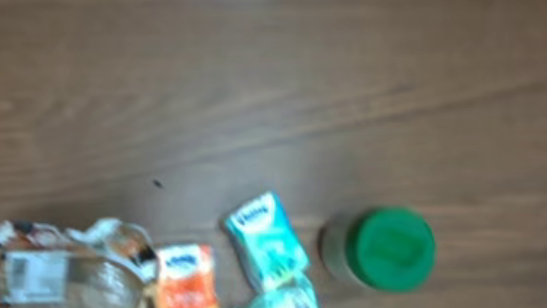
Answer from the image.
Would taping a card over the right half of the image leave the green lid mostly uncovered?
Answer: no
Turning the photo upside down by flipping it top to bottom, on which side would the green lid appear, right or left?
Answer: right
